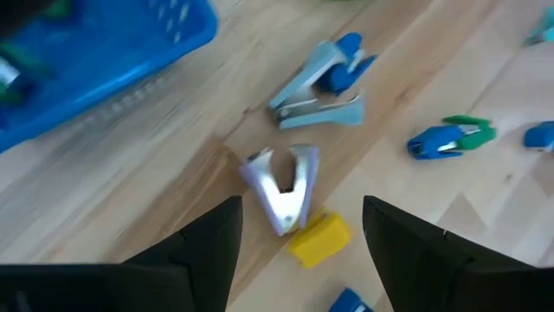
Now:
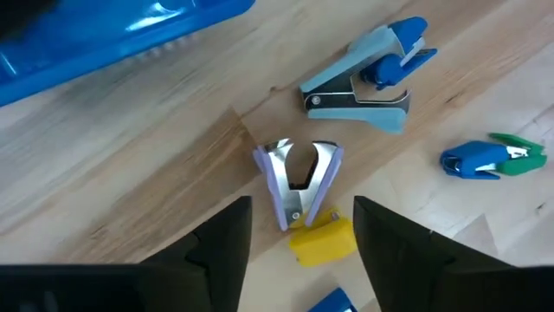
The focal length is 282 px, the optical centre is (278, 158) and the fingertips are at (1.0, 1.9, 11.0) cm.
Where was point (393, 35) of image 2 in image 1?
[335, 48]
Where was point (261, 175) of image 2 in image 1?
[250, 190]
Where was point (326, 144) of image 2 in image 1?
[301, 146]
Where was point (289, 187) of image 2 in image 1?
[278, 192]
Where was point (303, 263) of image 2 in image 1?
[305, 266]
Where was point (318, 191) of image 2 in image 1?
[305, 192]
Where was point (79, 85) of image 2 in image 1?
[75, 135]
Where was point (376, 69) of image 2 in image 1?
[329, 79]
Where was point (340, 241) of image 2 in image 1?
[334, 233]
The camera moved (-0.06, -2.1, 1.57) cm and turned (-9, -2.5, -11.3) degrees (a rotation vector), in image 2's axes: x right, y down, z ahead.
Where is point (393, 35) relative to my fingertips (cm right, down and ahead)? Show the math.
Same point in image 1: (335, 48)
Lens distortion: small
With the camera's turn undone = (335, 48) rotated by (9, 2.5, 11.3) degrees = (380, 8)
Parallax in y = 8 - 35 = -27 px
Pixels from centre = 8 - 158 = -150 px
Depth = (focal length * move down - pixels from centre * move ahead) / parallax = (282 * (-2.1) - (-150) * 1.57) / (-27) = (-592.2 - (-235.5)) / (-27) = -356.7 / (-27) = 13.2 cm
Right of the camera = (x - centre x) * depth / focal length = (393 - 278) * 13.2 / 282 = 5.4 cm
Down from the camera = (y - centre y) * depth / focal length = (35 - 158) * 13.2 / 282 = -5.8 cm
Offset = (right, down, depth) - fingertips = (5.4, -5.8, 13.2) - (1.0, 1.9, 11.0) = (4.4, -7.7, 2.2) cm
If I closed now, would that point be between the fingertips? no
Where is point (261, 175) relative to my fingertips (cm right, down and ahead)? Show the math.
Same point in image 1: (250, 190)
Lens distortion: small
With the camera's turn undone = (250, 190) rotated by (9, 2.5, 11.3) degrees = (261, 141)
Parallax in y = 141 - 175 = -34 px
Pixels from centre = 141 - 158 = -17 px
Depth = (focal length * move down - pixels from centre * move ahead) / parallax = (282 * (-2.1) - (-17) * 1.57) / (-34) = (-592.2 - (-26.69)) / (-34) = -565.51 / (-34) = 16.6 cm
Right of the camera = (x - centre x) * depth / focal length = (261 - 278) * 16.6 / 282 = -1.0 cm
Down from the camera = (y - centre y) * depth / focal length = (175 - 158) * 16.6 / 282 = 1.0 cm
Offset = (right, down, depth) - fingertips = (-1.0, 1.0, 16.6) - (1.0, 1.9, 11.0) = (-2.0, -0.9, 5.6) cm
If I closed now, would that point be between the fingertips? no
